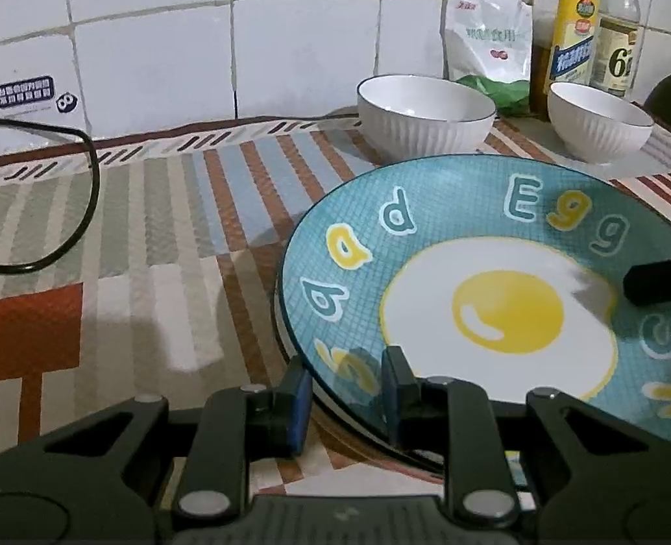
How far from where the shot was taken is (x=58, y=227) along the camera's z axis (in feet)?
1.042

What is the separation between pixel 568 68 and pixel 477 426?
1.748 ft

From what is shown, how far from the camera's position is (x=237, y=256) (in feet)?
0.991

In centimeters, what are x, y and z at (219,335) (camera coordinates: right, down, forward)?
(-6.2, 3.4, 25.3)

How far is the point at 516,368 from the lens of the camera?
17.9 centimetres

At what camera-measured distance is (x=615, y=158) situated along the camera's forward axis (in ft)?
1.366

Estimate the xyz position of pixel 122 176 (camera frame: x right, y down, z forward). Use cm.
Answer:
(-18.0, -7.9, 37.6)

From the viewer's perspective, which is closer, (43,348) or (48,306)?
(43,348)

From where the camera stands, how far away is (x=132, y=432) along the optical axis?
0.081 metres

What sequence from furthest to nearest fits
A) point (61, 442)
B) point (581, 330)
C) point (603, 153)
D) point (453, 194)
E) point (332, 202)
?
point (603, 153) > point (453, 194) > point (332, 202) > point (581, 330) > point (61, 442)

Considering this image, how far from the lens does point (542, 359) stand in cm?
18.1

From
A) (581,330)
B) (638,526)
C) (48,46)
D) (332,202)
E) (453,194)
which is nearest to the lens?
(638,526)

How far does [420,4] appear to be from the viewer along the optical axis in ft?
1.470

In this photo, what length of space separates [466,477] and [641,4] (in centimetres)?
75.6

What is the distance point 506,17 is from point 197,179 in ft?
1.243

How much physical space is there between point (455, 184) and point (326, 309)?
0.366ft

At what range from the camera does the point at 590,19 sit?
448 millimetres

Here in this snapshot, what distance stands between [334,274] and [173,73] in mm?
318

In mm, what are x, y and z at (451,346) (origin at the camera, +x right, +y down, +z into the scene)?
(46, 30, 189)

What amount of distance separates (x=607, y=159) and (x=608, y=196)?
0.247m

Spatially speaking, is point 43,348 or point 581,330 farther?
point 43,348

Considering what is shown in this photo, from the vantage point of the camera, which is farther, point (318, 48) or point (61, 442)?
point (318, 48)

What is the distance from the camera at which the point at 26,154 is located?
38.9 cm
